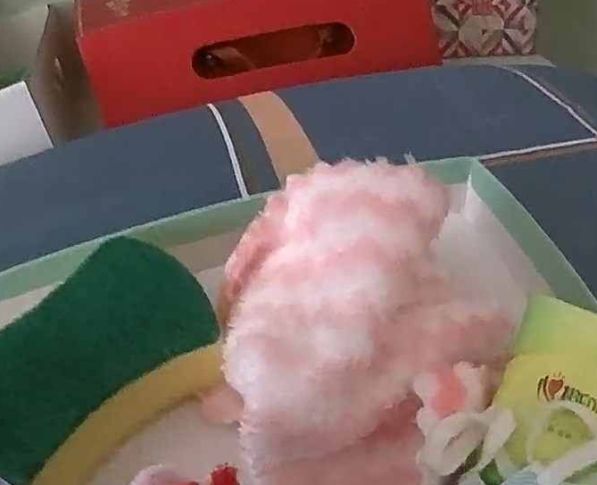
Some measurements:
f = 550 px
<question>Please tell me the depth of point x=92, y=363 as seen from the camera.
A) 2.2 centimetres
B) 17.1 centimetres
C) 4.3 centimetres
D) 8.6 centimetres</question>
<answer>B) 17.1 centimetres</answer>
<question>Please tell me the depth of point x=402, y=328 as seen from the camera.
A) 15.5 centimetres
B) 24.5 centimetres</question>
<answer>A) 15.5 centimetres</answer>
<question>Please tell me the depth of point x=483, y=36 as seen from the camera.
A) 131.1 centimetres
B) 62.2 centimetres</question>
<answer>B) 62.2 centimetres</answer>
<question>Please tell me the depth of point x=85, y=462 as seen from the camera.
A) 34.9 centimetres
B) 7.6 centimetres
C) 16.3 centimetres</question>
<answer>C) 16.3 centimetres</answer>
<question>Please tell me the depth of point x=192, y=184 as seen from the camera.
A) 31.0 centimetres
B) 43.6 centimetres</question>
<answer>A) 31.0 centimetres</answer>
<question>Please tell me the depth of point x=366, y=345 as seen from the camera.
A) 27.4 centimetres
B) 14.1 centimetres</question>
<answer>B) 14.1 centimetres</answer>
